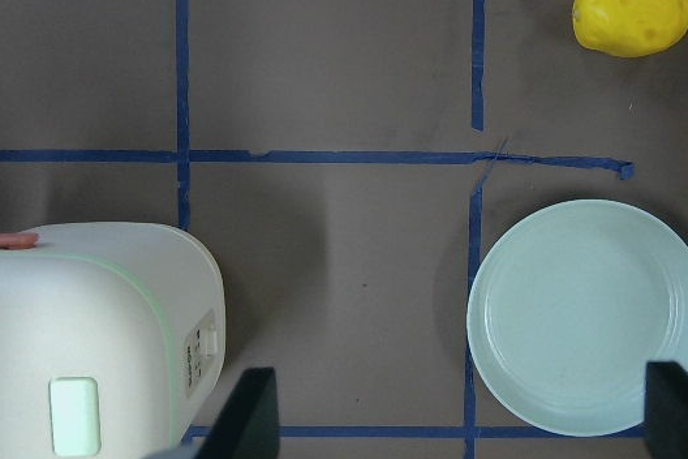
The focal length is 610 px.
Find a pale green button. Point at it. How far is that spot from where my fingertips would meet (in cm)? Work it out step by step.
Where the fingertips would meet: at (456, 377), depth ≈ 16.0 cm
Pale green button: at (74, 399), depth ≈ 32.7 cm
Forward = object depth - fingertip depth = 32.7 - 16.0 = 16.7 cm
Right of the fingertips ≈ -19.4 cm
Down from the fingertips ≈ 7.3 cm
Straight-line distance = sqrt(forward^2 + right^2 + down^2) = sqrt(16.7^2 + (-19.4)^2 + 7.3^2) = 26.6 cm
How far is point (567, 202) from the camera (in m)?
0.496
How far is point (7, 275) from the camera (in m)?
0.332
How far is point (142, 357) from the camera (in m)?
0.339
